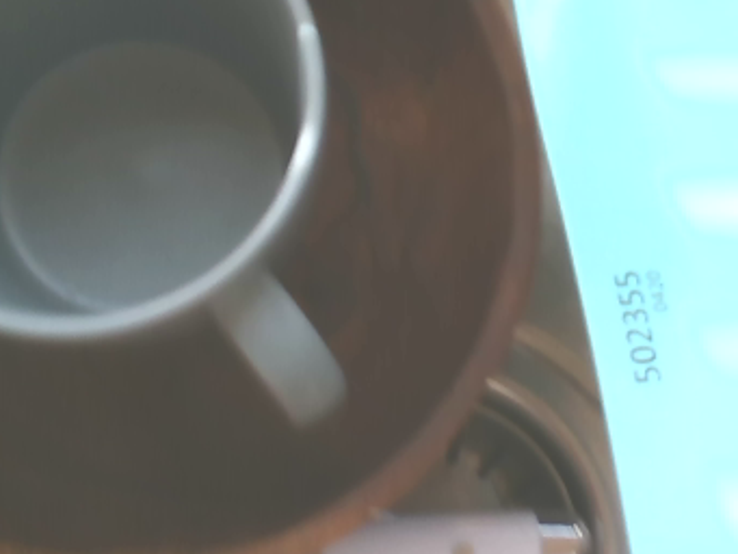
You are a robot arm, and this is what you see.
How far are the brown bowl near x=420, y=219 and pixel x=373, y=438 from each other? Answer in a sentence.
The actual distance between the brown bowl near x=420, y=219 and pixel x=373, y=438 is close to 0.055 metres.
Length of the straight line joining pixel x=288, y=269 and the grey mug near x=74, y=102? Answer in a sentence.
In the real scene, pixel x=288, y=269 and the grey mug near x=74, y=102 are separated by 0.067 metres, point to point.
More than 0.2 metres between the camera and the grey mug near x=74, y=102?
yes
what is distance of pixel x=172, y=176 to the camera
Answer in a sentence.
The distance from the camera to pixel x=172, y=176 is 0.327 metres.
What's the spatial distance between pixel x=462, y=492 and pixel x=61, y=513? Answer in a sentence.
A straight line from pixel x=462, y=492 to pixel x=61, y=513 would be 0.096 metres long.
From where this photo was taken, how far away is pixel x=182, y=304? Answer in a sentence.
Pixel x=182, y=304 lies at roughly 0.254 metres from the camera.
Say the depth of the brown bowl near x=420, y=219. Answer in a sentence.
Looking through the camera, the brown bowl near x=420, y=219 is about 0.325 metres away.
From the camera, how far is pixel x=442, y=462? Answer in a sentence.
The distance from the camera to pixel x=442, y=462 comes out to 0.334 metres.
